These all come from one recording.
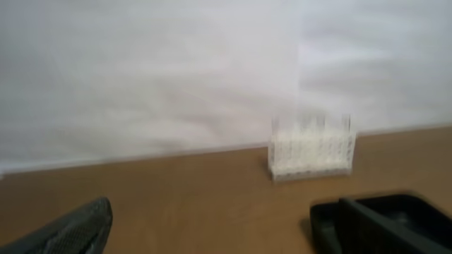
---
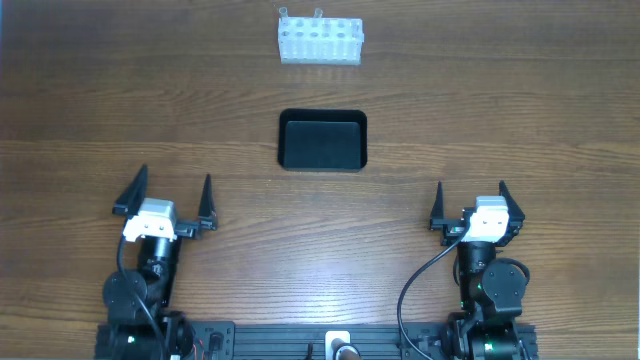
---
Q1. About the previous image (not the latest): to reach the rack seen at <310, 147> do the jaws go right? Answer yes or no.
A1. Yes.

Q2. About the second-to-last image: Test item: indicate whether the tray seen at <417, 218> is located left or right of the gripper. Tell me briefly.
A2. Hmm, right.

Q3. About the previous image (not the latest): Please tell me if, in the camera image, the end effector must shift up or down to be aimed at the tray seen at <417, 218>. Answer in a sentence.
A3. That's a move down.

